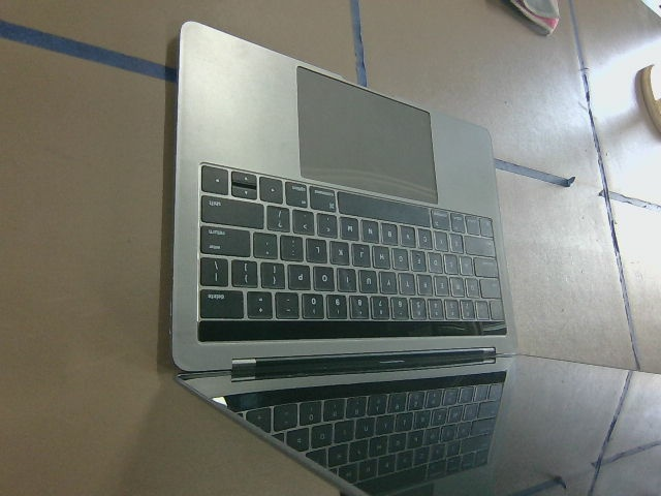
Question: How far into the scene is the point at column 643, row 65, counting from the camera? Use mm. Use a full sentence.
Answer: The depth of the point at column 643, row 65 is 798 mm.

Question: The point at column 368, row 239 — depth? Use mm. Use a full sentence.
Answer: The scene depth at the point at column 368, row 239 is 352 mm.

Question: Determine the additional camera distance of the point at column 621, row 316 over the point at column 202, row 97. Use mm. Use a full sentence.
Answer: Relative to the camera, the point at column 621, row 316 is deeper than the point at column 202, row 97 by 275 mm.

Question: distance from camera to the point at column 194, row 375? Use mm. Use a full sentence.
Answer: In camera coordinates, the point at column 194, row 375 has a depth of 264 mm.

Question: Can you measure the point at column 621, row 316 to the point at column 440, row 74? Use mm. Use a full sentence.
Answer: The Euclidean distance from the point at column 621, row 316 to the point at column 440, row 74 measures 362 mm.

